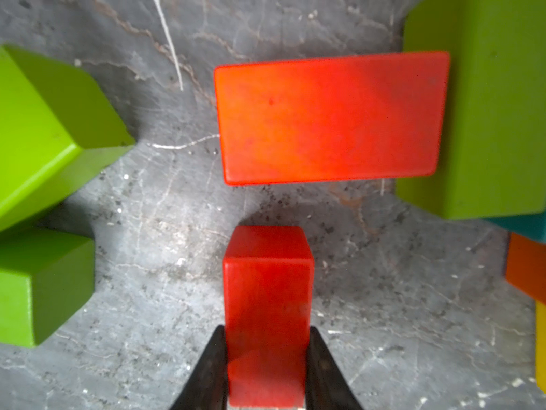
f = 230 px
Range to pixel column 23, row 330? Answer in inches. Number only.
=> 3.2
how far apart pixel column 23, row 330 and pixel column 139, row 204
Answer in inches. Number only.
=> 2.1
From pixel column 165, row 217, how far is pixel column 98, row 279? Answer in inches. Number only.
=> 1.8
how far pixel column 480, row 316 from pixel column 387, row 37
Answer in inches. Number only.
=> 4.9
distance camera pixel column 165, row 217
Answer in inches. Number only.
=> 3.9
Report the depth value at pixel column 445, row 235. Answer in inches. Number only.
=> 3.9
